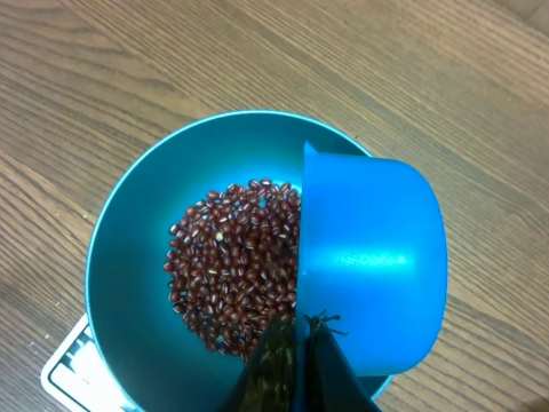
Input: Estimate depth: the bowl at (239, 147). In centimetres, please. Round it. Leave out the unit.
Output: 22
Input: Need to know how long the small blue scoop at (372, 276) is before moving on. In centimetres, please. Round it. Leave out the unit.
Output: 7
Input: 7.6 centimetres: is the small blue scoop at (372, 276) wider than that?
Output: no
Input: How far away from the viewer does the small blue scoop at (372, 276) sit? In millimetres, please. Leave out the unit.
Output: 105
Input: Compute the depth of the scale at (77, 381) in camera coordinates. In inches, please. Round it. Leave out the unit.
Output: 10
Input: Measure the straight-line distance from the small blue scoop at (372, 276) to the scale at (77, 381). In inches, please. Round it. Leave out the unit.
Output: 9
